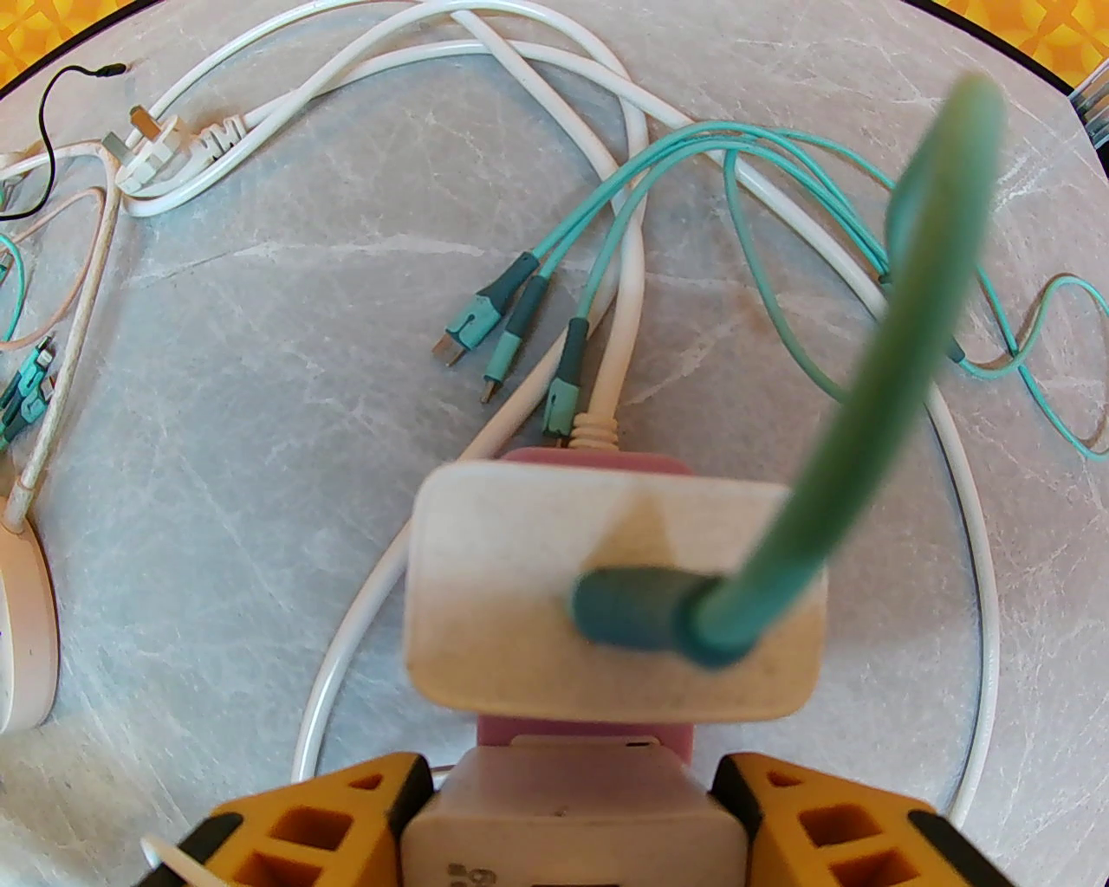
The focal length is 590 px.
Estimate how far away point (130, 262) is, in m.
0.164
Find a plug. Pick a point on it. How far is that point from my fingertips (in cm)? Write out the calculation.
Where the fingertips would meet: pixel (570, 764), depth: about 9.0 cm
Plug: pixel (475, 321), depth: about 15.5 cm
Ahead = object depth - fingertip depth = 15.5 - 9.0 = 6.5 cm
Right of the fingertips: about -2.5 cm
Down from the fingertips: about -9.1 cm
Straight-line distance = sqrt(ahead^2 + right^2 + down^2) = sqrt(6.5^2 + (-2.5)^2 + (-9.1)^2) = 11.5 cm
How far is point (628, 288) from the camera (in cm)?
16.0
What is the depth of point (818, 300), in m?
0.167
